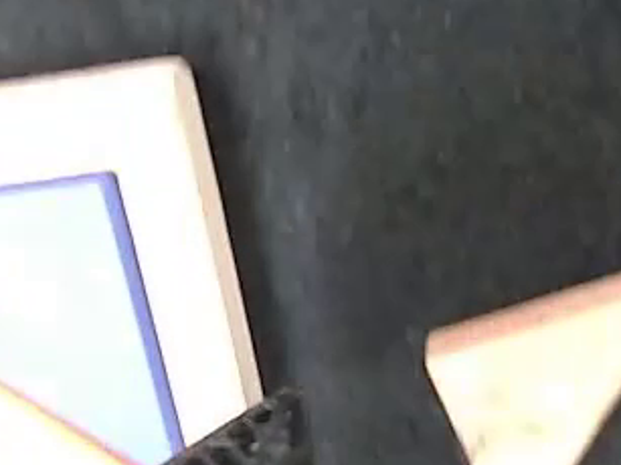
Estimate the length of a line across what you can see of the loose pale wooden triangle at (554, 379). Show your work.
True size ≈ 2.3 cm
Opposite edges: (466, 321), (606, 413)
Size in the image = √((606 - 466)² + (413 - 321)²) = 168 px
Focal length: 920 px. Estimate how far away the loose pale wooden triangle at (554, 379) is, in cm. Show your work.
Depth = focal length × true size / size in the image = 920 × 2.3 / 168 = 12.6 cm
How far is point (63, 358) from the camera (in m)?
0.124
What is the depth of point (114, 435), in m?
0.129
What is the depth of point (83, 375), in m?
0.125
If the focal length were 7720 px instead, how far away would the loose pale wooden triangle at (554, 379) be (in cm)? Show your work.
Depth = focal length × true size / size in the image = 7720 × 2.3 / 168 = 105.7 cm
